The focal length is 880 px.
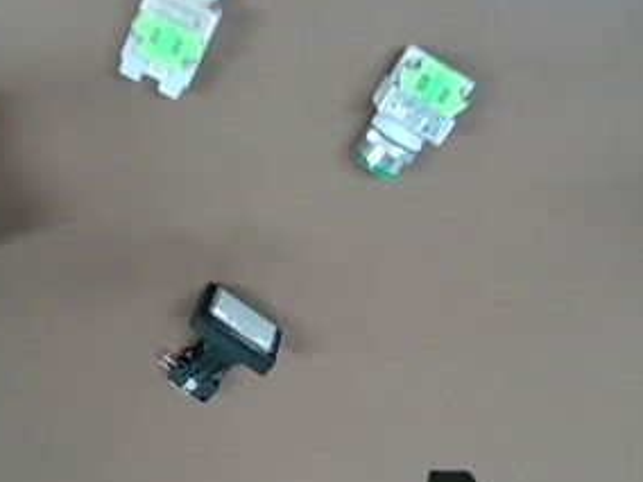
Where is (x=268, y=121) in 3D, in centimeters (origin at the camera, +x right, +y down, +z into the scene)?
(-2.8, -6.3, 45.7)

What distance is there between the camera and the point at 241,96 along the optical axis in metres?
0.451

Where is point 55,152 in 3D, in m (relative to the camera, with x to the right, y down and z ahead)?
(-0.143, -0.047, 0.458)

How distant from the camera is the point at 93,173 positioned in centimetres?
46.3

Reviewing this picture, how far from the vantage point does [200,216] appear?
0.474m

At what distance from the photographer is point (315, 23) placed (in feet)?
1.442

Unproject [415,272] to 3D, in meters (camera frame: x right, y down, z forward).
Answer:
(0.050, 0.016, 0.490)

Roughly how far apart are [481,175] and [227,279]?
14.8 centimetres

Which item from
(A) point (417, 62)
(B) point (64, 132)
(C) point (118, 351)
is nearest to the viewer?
(A) point (417, 62)

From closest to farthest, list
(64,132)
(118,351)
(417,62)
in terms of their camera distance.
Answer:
(417,62) < (64,132) < (118,351)

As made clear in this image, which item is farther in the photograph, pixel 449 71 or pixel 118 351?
pixel 118 351

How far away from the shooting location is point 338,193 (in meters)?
0.472

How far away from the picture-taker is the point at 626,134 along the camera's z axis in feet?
1.533

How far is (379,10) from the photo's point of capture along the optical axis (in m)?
0.439

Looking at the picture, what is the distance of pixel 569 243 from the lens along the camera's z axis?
488 millimetres

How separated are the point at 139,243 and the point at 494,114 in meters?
0.201

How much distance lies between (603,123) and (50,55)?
28.8 centimetres

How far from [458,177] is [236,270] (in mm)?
129

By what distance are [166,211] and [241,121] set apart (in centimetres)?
6.5

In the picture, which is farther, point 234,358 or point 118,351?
point 118,351

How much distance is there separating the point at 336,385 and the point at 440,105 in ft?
0.581

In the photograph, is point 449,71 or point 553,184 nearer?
point 449,71

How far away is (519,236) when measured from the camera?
485mm
